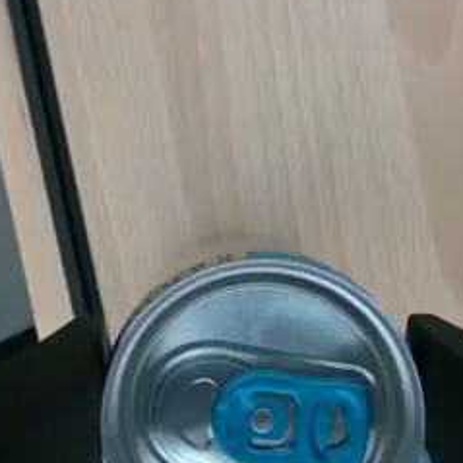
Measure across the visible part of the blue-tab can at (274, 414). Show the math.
True span ≈ 4.7 cm
Edges: (103, 414), (423, 414)
Apparent span = 423 - 103 = 320 px
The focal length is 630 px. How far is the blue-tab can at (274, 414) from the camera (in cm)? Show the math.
Depth = focal length · true span / apparent span = 630 · 4.7 / 320 = 9.3 cm
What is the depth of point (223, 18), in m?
0.23
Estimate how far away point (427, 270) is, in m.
0.22
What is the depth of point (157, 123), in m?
0.23
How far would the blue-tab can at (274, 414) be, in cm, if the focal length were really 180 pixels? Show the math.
Depth = focal length · true span / apparent span = 180 · 4.7 / 320 = 2.6 cm
